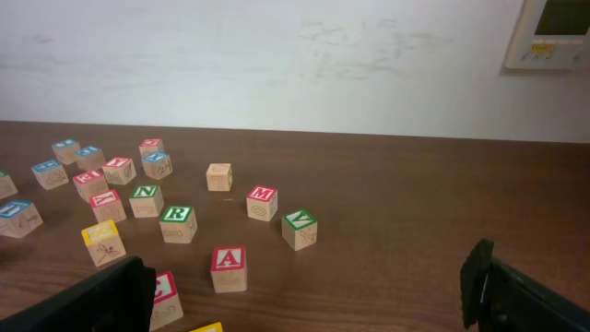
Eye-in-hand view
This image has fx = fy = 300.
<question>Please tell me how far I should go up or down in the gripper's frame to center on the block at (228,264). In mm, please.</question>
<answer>down by 128</answer>
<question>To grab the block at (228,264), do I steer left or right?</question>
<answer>left</answer>
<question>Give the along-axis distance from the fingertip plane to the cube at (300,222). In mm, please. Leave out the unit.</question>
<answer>201</answer>
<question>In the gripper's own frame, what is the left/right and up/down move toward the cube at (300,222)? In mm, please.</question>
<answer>right by 7, down by 123</answer>
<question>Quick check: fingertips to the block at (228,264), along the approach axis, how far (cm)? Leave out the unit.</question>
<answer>14</answer>
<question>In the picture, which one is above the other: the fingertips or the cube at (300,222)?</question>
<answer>the cube at (300,222)</answer>
